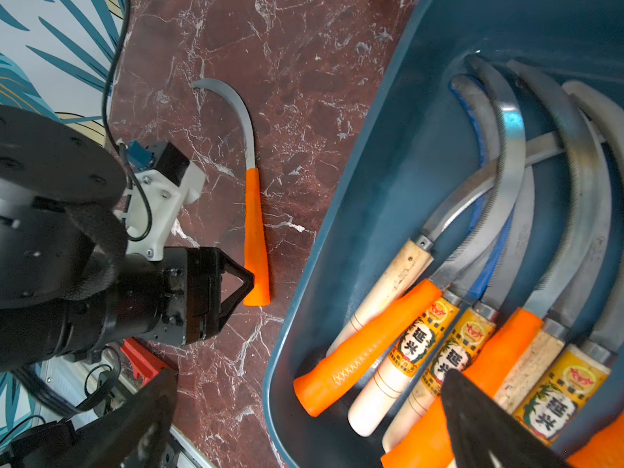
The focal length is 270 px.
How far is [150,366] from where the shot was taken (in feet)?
1.209

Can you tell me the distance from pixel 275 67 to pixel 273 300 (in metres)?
0.246

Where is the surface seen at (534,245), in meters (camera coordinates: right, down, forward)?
(0.160, 0.008, 0.196)

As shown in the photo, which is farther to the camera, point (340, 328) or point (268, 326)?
point (268, 326)

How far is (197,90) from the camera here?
0.356 metres

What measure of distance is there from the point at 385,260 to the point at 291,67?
0.717ft

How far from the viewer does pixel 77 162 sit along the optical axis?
0.115 metres

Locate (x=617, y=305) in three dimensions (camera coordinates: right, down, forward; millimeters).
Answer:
(189, 41, 170)

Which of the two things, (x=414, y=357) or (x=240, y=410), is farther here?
(x=240, y=410)

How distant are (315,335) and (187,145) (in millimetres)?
292

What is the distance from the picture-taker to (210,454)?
339mm

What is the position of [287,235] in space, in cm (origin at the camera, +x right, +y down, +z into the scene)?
(-2.7, 0.2, 29.1)

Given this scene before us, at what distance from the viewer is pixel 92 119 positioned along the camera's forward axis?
1.646ft

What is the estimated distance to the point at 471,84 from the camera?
210mm

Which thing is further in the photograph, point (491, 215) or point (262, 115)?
point (262, 115)

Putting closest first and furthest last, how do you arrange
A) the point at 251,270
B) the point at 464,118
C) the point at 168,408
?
the point at 168,408 → the point at 464,118 → the point at 251,270

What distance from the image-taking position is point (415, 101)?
20.8cm

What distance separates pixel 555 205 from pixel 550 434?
141mm

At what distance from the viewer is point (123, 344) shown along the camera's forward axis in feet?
1.326

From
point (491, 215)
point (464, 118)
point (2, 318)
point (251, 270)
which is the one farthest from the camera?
point (251, 270)

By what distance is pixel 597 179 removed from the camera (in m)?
0.174

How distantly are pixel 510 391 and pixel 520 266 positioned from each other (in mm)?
80

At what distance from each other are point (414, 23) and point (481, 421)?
194 millimetres
